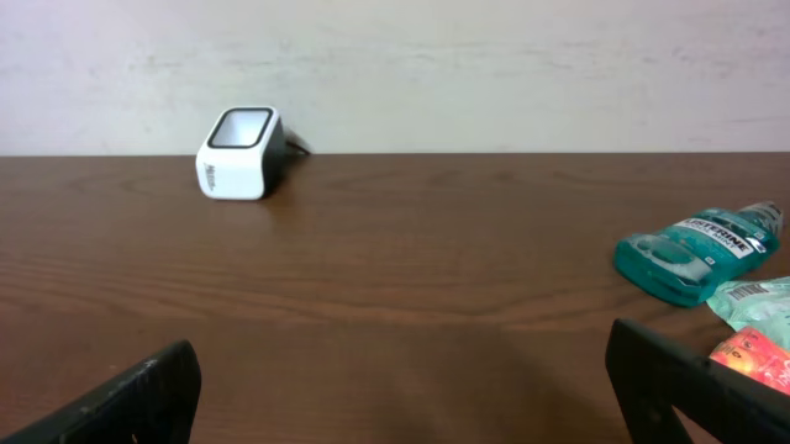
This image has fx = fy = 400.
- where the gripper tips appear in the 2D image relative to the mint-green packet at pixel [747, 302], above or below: below
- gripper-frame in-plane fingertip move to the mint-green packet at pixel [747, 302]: right by 273 mm; down by 114 mm
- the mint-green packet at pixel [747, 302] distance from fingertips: 348 mm
